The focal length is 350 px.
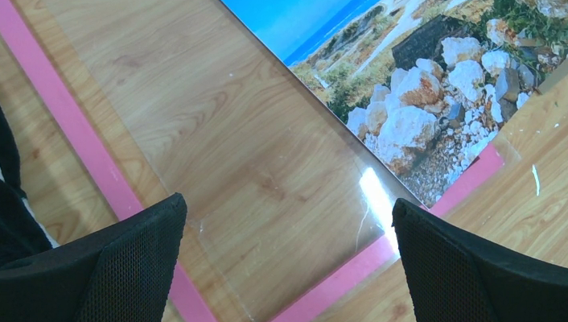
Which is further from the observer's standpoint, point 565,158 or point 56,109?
point 565,158

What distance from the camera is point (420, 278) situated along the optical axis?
0.386 feet

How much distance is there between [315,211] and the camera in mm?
333

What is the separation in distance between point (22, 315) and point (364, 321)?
0.313 meters

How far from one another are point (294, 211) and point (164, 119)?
0.491 feet

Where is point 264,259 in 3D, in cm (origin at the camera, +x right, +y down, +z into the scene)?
(-1.8, 9.0, 31.9)

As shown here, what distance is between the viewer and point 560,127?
0.386m

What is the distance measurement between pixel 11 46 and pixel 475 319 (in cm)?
38.5

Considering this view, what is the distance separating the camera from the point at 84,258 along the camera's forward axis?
83mm

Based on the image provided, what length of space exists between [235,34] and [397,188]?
8.85 inches

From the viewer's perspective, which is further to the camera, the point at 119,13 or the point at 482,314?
the point at 119,13

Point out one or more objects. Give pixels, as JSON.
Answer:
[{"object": "clear pane", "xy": [222, 123]}]

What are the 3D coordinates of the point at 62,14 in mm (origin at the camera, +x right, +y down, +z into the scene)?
(-211, -140, 328)

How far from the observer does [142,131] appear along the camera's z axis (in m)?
0.322

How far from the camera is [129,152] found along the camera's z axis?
31.7 centimetres

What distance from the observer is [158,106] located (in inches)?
12.89

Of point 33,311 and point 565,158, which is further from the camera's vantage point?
point 565,158

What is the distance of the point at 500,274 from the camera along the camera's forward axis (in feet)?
0.237
